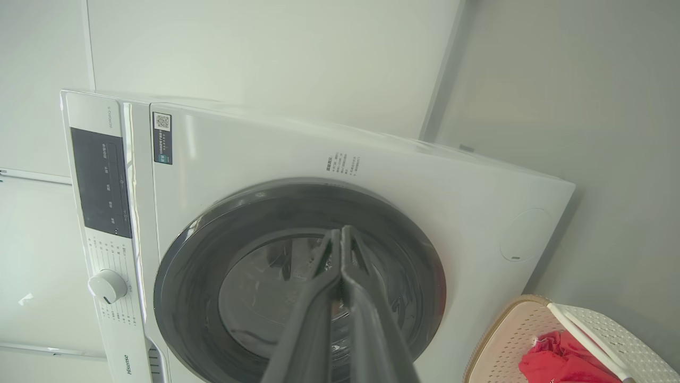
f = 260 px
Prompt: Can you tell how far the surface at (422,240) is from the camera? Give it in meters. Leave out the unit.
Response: 0.379

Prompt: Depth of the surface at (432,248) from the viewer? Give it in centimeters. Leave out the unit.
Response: 39.1

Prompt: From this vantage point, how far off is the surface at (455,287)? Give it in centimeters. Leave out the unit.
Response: 45.1

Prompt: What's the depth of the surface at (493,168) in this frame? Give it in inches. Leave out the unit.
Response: 14.9

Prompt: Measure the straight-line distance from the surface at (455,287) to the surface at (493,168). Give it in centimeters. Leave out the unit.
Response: 20.8

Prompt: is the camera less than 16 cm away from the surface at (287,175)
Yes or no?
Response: no

